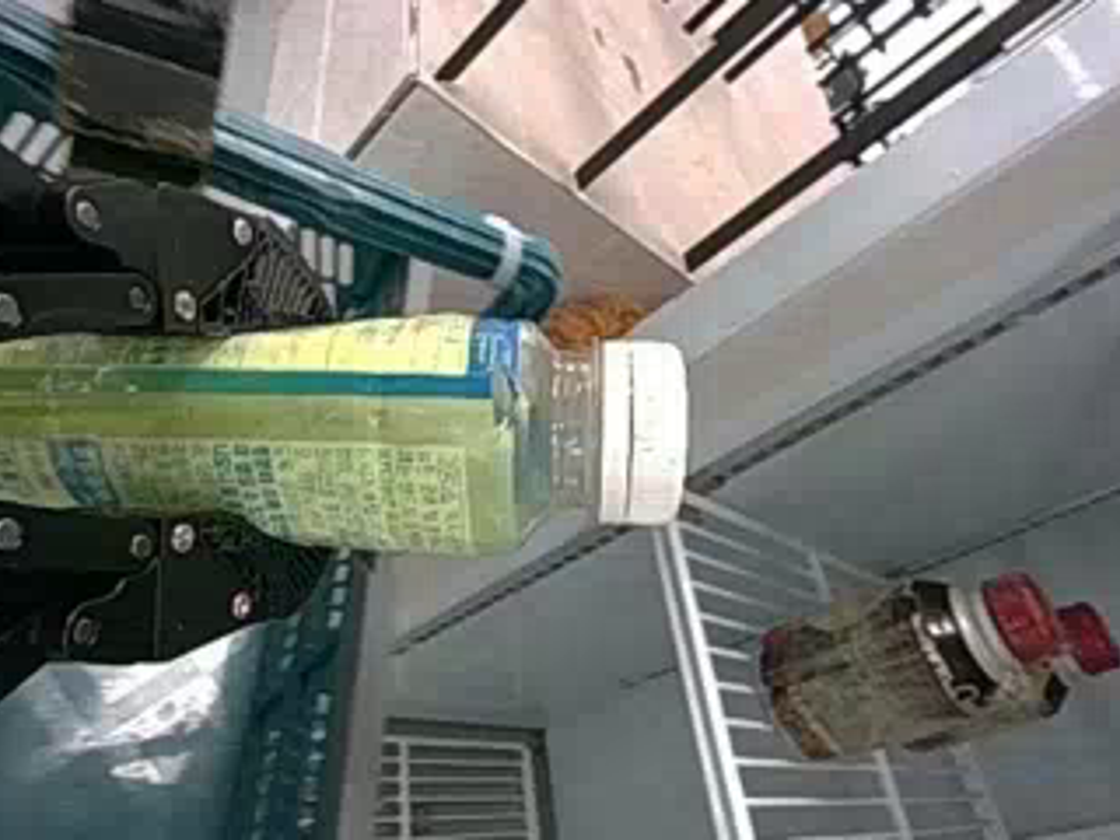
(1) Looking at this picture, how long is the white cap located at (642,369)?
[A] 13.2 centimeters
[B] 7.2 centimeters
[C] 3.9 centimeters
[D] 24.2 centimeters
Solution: [C] 3.9 centimeters
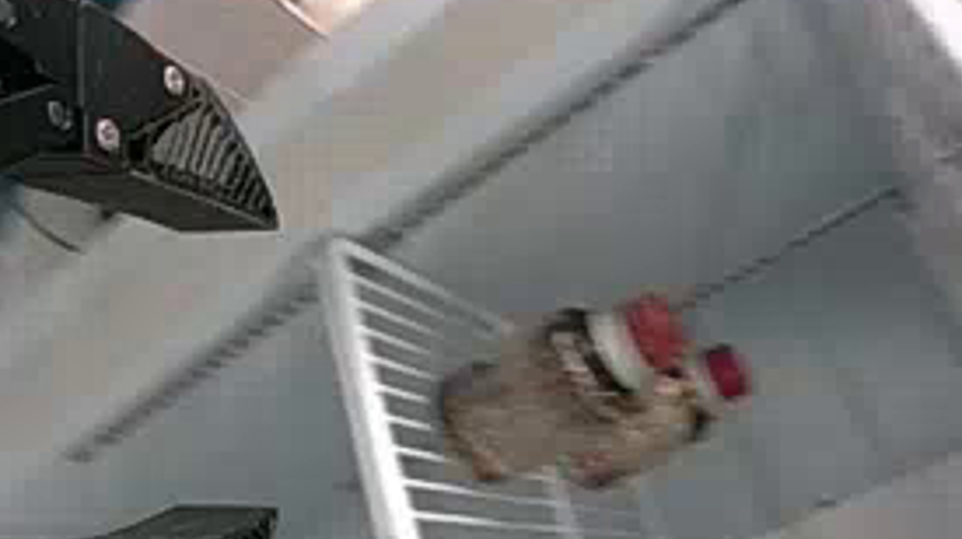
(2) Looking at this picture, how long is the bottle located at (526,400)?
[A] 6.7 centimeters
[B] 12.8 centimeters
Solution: [B] 12.8 centimeters
